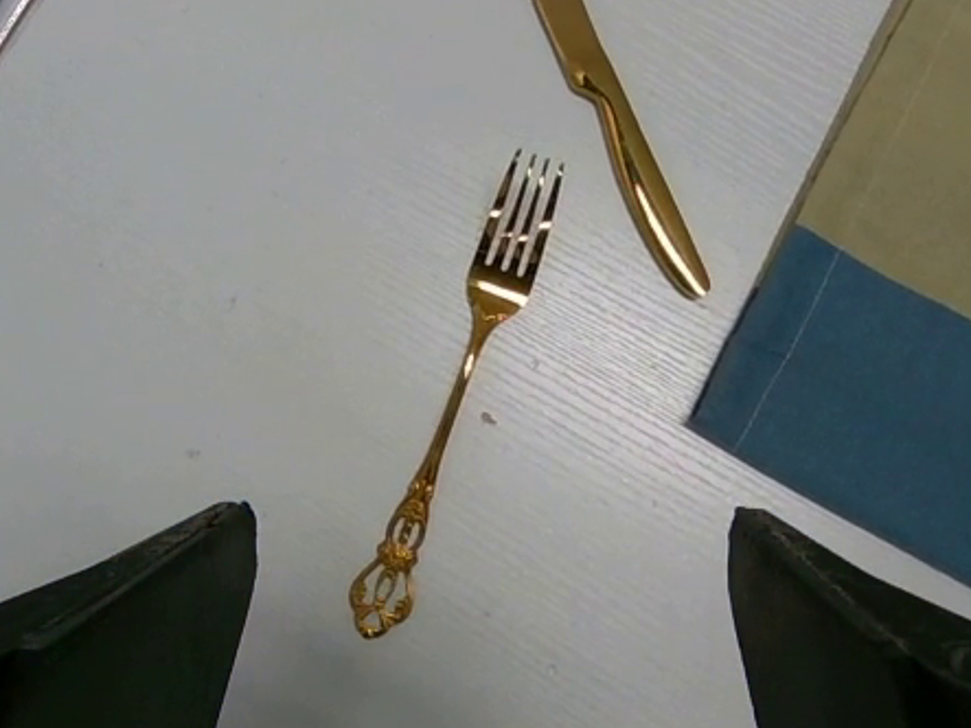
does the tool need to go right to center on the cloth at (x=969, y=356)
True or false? true
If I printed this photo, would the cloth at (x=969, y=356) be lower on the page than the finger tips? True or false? false
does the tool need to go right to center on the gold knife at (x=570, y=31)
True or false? true
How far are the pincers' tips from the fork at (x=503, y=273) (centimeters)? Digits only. 22.4
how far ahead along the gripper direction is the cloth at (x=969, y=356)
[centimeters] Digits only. 17.4
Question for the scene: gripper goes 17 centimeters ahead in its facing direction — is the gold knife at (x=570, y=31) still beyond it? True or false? true
